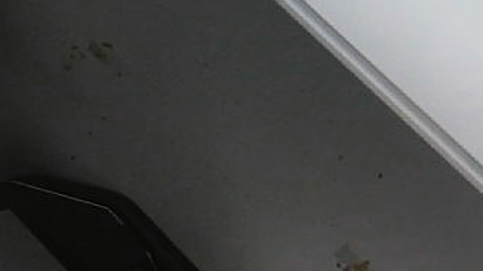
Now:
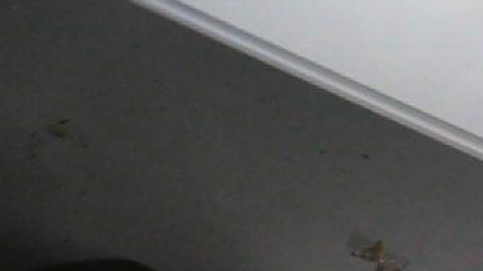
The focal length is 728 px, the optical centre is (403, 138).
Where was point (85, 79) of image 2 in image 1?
[143, 12]
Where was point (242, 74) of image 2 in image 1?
[292, 58]
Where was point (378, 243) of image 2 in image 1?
[365, 263]
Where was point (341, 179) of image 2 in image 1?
[352, 190]
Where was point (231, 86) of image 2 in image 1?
[278, 66]
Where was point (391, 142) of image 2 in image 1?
[411, 171]
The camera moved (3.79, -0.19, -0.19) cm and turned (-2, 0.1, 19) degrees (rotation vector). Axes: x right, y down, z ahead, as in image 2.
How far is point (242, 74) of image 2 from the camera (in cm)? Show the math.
In image 1: (292, 58)
Lens distortion: small
With the camera's turn undone = (292, 58) rotated by (2, -0.1, -19) degrees = (266, 74)
Disparity in x = 266 - 242 = 24 px
Pixels from centre = 266 - 403 = -137 px
Depth = (focal length · move right - pixels from centre · move ahead) / disparity = (728 · 3.79 - (-137) · (-0.19)) / 24 = (2759.12 - 26.03) / 24 = 2733.09 / 24 = 113.9 cm
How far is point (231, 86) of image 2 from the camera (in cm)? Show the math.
In image 1: (278, 66)
Lens distortion: small
With the camera's turn undone = (278, 66) rotated by (2, -0.1, -19) degrees = (255, 86)
Disparity in x = 255 - 231 = 24 px
Pixels from centre = 255 - 403 = -148 px
Depth = (focal length · move right - pixels from centre · move ahead) / disparity = (728 · 3.79 - (-148) · (-0.19)) / 24 = (2759.12 - 28.12) / 24 = 2731 / 24 = 113.8 cm
